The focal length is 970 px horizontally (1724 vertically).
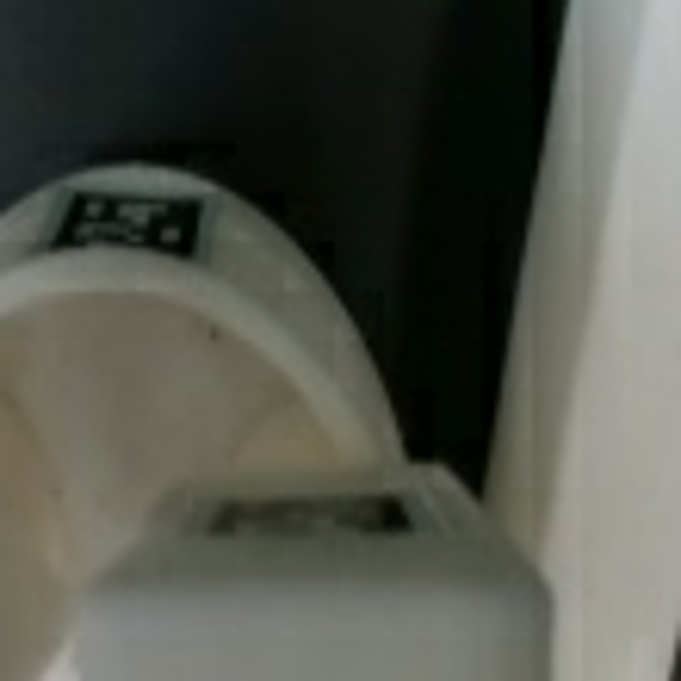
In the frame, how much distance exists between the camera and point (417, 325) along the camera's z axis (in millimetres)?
167

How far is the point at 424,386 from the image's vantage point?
16.9 centimetres

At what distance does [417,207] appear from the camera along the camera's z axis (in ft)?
0.536

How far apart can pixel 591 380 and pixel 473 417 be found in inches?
1.36

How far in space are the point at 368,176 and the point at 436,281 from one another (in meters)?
0.015

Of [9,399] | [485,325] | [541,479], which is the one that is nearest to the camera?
[9,399]

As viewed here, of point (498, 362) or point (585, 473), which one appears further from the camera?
point (498, 362)

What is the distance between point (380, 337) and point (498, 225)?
0.071 ft

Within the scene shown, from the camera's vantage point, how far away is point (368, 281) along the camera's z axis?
16.5 centimetres

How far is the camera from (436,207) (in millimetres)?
163

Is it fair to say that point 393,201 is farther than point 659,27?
Yes

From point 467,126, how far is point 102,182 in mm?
61

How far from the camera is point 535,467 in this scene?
0.490 ft

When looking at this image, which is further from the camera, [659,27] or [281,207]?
[281,207]

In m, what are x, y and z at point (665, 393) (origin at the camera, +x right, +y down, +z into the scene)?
(0.044, 0.004, 0.138)

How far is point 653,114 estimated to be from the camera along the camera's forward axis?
132 mm

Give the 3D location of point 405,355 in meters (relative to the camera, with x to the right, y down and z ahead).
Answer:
(0.011, 0.001, 0.167)

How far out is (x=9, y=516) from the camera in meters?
0.128

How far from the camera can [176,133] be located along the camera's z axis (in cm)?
15.8

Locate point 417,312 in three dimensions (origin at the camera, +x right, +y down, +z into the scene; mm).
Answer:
(13, -3, 166)

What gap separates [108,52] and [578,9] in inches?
2.90

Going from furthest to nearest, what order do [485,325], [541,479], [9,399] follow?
1. [485,325]
2. [541,479]
3. [9,399]

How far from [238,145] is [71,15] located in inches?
1.15
